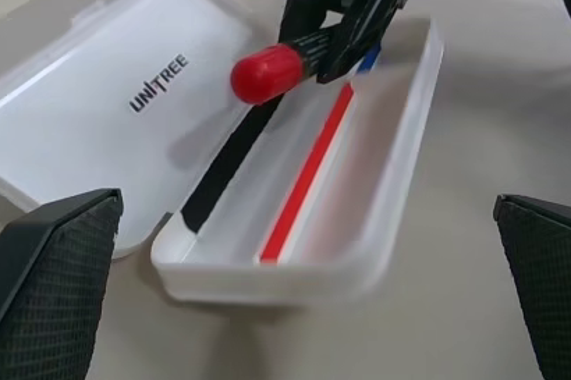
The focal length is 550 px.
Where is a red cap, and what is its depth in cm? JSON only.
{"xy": [272, 70], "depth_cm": 20.1}
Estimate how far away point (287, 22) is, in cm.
25.2
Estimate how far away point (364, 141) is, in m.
0.254
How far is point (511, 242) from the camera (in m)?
0.098
